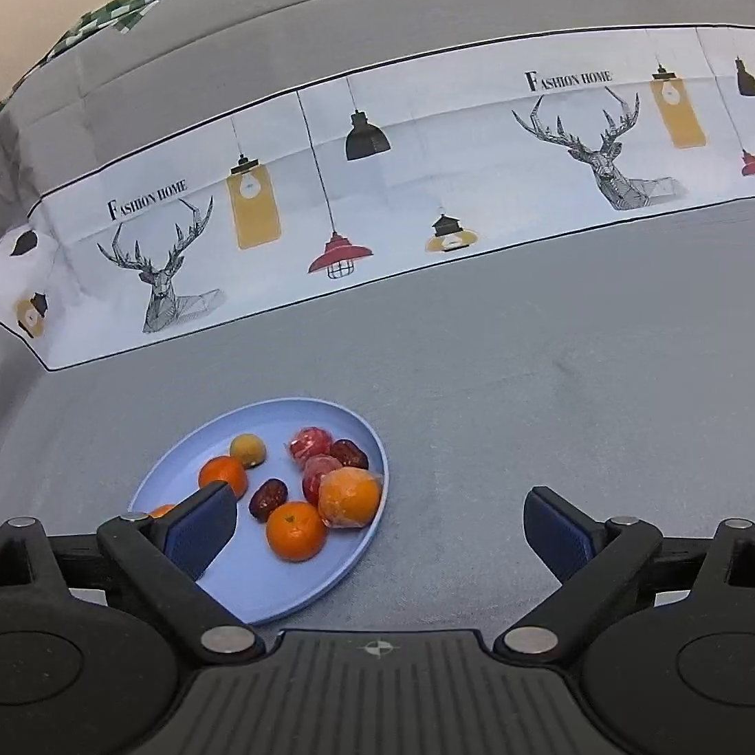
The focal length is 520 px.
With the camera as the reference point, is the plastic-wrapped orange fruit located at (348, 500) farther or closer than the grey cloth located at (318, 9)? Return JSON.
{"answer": "closer"}
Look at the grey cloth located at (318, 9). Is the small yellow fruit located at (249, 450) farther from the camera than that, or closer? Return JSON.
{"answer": "closer"}
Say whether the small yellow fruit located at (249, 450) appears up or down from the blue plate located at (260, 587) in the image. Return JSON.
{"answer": "up"}
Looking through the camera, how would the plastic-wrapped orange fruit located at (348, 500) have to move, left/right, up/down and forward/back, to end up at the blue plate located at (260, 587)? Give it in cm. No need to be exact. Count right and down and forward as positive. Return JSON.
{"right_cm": -6, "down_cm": 6, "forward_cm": 1}
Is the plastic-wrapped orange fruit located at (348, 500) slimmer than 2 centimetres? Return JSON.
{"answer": false}
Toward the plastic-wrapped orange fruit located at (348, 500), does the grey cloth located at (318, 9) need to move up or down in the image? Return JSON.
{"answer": "down"}
